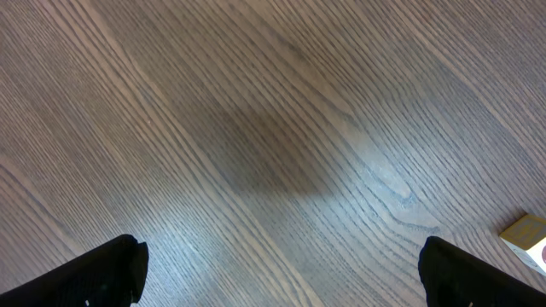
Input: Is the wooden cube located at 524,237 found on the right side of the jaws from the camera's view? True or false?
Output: True.
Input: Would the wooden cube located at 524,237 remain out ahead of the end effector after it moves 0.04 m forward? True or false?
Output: True.
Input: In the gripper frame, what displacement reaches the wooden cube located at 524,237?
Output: Right 0.191 m, then down 0.077 m, then forward 0.090 m.
